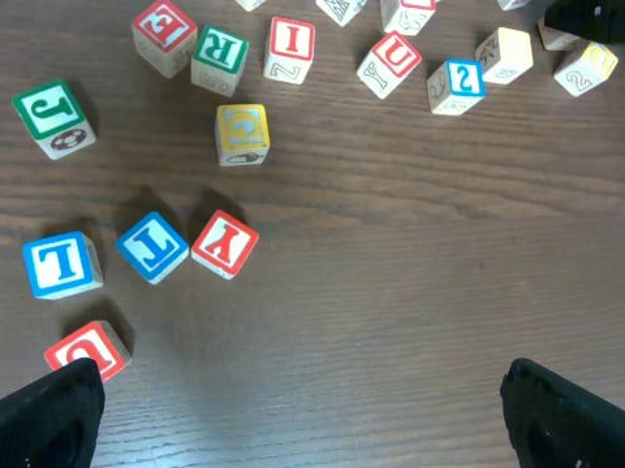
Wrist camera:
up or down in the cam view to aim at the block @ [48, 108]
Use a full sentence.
In this camera frame, the fingers aim at the block @ [48, 108] once they move up.
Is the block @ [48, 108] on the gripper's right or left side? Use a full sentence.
Relative to the gripper, the block @ [48, 108] is on the left.
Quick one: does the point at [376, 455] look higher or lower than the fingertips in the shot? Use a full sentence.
In the shot, the point at [376, 455] appears lower than the fingertips.
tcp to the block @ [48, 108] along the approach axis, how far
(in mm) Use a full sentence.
Only counting the approach direction, the block @ [48, 108] is forward of the fingertip plane by 175mm.
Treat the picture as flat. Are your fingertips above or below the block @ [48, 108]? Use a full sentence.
In the picture, the fingertips are below the block @ [48, 108].
